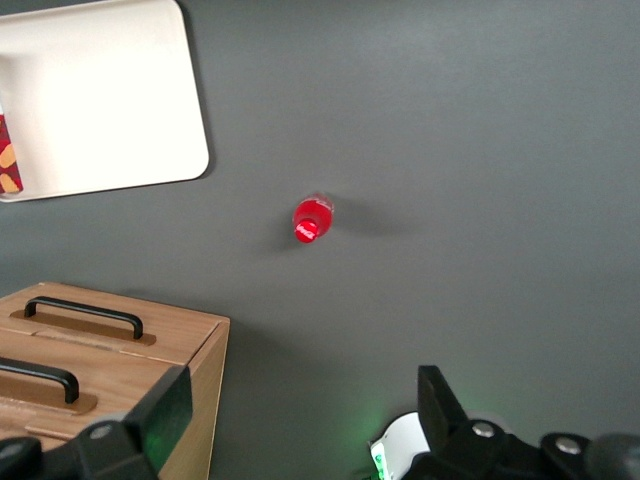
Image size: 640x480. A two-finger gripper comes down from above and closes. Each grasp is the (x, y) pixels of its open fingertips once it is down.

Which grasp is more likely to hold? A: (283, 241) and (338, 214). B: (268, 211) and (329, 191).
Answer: A

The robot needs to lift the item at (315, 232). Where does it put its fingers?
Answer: [[280, 236], [338, 211]]

